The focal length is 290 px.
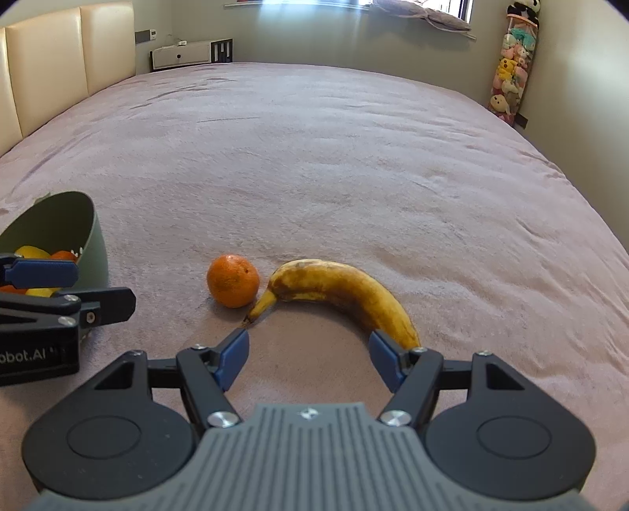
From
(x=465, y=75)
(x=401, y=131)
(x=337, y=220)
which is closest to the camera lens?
(x=337, y=220)

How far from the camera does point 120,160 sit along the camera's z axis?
460 mm

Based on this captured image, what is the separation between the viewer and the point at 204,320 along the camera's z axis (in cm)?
24.6

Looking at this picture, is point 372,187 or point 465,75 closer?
point 372,187

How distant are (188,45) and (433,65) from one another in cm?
176.9

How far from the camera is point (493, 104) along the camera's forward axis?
67.49 inches

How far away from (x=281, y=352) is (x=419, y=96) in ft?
3.529

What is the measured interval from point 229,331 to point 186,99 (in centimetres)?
82.1

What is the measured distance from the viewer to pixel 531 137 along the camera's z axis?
1.593 metres

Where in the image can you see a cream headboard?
[59, 67]

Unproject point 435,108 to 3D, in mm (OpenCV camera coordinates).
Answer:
(422, -528, 828)

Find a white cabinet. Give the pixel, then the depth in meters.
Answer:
(185, 55), 1.473 meters

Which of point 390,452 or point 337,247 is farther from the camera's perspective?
point 337,247

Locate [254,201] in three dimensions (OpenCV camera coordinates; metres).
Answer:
(-0.071, -0.081, 0.368)

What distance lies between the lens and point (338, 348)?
0.772ft

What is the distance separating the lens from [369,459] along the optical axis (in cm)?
4.5

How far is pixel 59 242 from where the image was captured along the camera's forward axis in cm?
26.8

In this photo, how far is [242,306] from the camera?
0.259 meters

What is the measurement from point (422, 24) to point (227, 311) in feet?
7.801
